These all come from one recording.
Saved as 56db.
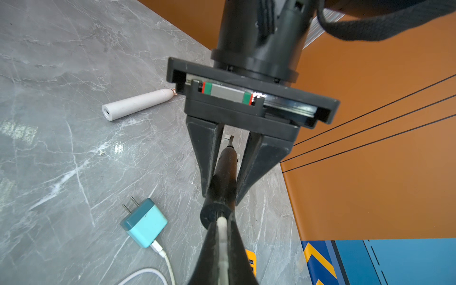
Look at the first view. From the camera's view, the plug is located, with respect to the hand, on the left.
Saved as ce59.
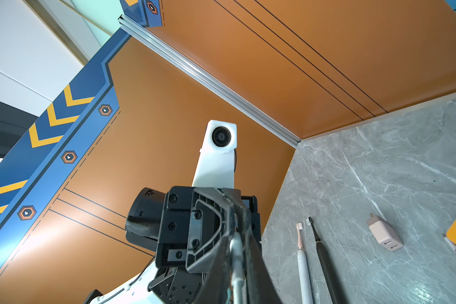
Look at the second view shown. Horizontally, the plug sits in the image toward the right.
